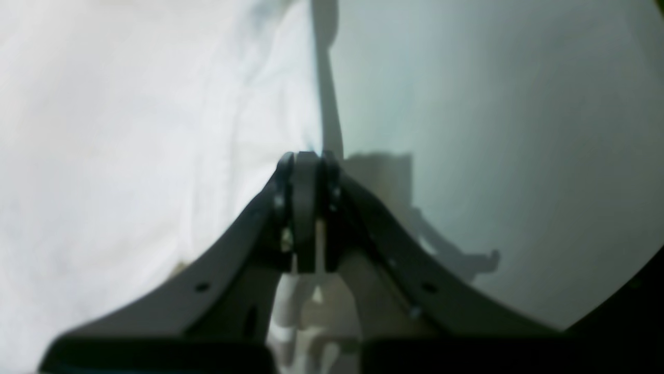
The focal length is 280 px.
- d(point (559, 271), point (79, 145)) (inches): 13.5
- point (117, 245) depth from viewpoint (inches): 7.5
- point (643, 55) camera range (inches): 7.5
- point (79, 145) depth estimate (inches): 7.3
